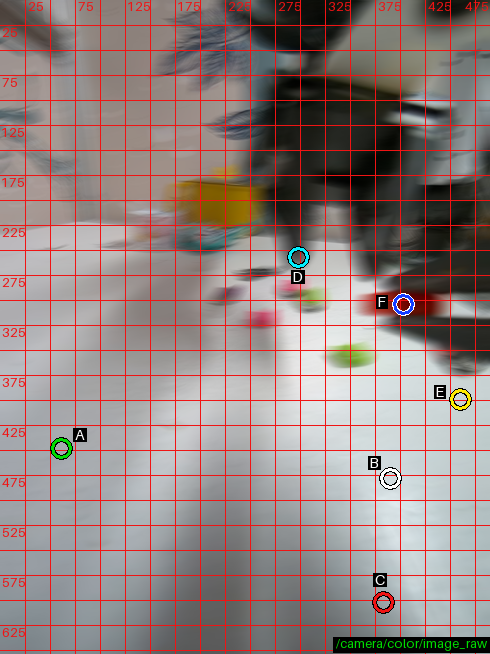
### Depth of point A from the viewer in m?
0.123

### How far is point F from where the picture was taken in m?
0.088

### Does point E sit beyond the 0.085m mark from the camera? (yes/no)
Yes.

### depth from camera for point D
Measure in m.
0.145

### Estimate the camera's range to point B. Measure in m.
0.125

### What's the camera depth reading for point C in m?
0.089

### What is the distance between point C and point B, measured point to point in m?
0.044

